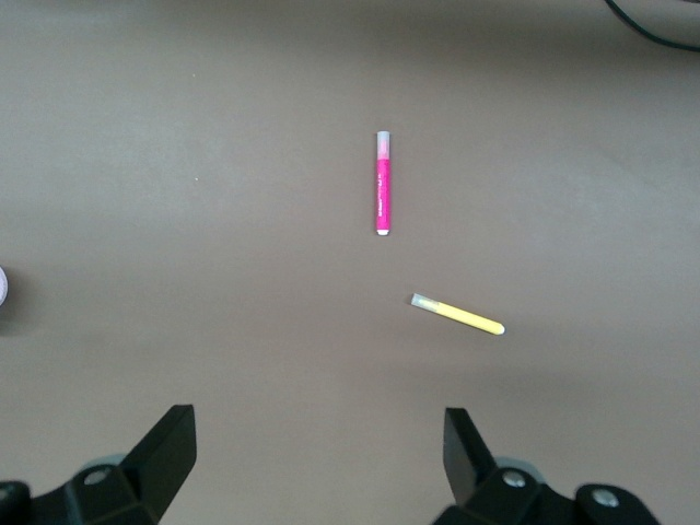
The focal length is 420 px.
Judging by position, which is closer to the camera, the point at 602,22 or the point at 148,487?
the point at 148,487

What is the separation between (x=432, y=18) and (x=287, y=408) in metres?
0.551

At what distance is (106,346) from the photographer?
568 millimetres

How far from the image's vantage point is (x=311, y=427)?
583 mm

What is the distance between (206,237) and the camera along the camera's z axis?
0.558 metres

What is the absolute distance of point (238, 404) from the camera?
0.578m

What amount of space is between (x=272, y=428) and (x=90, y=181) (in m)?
0.410

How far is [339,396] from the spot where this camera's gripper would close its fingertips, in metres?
0.434

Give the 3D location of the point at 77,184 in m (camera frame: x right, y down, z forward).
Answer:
(-0.361, -0.105, 0.549)

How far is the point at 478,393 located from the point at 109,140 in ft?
1.956

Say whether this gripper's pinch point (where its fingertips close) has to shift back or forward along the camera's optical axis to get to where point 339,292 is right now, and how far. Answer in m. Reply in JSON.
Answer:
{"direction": "forward", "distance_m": 0.404}

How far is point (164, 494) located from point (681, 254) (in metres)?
0.680

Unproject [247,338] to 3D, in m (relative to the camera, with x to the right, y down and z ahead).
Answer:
(-0.142, 0.100, 0.571)

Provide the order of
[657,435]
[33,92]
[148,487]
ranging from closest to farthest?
[148,487]
[33,92]
[657,435]

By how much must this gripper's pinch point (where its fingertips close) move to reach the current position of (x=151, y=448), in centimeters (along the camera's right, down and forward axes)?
(-4.6, -0.7, -4.4)

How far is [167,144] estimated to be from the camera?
54.7 cm

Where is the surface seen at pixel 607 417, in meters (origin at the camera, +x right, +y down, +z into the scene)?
(0.358, 0.215, 0.590)

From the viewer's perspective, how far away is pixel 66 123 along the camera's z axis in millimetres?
542

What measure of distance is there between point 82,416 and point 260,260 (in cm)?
32.8

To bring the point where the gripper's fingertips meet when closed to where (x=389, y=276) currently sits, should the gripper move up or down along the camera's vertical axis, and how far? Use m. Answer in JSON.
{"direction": "up", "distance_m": 0.044}

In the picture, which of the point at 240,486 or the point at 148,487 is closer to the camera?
the point at 148,487

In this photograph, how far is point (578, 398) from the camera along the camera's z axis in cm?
58.7

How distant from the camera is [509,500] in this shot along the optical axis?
0.319 feet

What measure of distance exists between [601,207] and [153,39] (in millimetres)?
625

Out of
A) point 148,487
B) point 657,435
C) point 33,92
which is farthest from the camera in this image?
point 657,435

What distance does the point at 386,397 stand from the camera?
58.1cm
